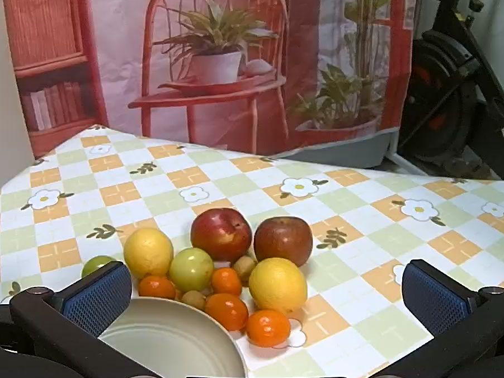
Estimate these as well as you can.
Prompt: Which should a helper touch first if told to work through the objects from right to left in this photo, the yellow lemon at (278, 286) or the exercise bike at (458, 107)?
Response: the exercise bike

Prompt: From the viewpoint of someone facing the lens, which side is the exercise bike at (458, 107) on when compared to the green fruit at (191, 270), left or right?
Response: left

Prompt: If you slide a card upward over the picture from the bottom, which of the green fruit at (191, 270) or the exercise bike at (458, 107) disappears later?
Response: the exercise bike

Prompt: Suppose the photo is turned upside down. Does the exercise bike at (458, 107) end up nearer the top than the green fruit at (191, 270)?
Response: no

